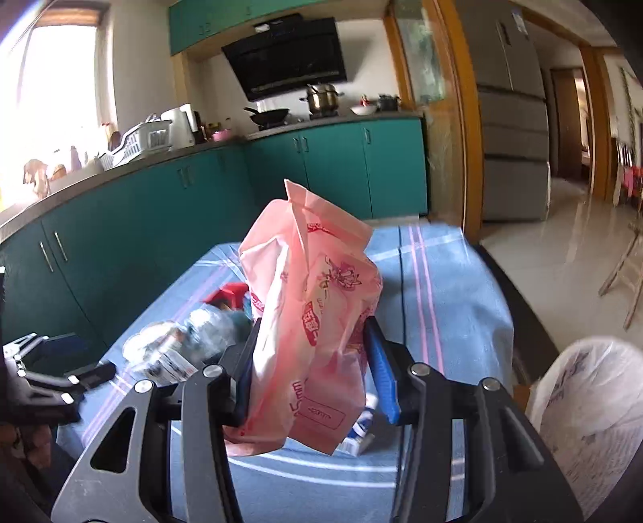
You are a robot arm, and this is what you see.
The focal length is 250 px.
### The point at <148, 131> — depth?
~789 mm

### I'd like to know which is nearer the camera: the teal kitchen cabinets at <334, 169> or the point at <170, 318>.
the point at <170, 318>

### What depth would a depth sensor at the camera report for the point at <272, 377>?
~81 mm

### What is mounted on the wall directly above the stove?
It is a black range hood.

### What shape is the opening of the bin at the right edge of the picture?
Its opening is round.

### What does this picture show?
A black two-jawed gripper holds a pink printed plastic bag above a table with a blue striped cloth, in a home kitchen with teal cabinets.

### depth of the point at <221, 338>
~231 mm

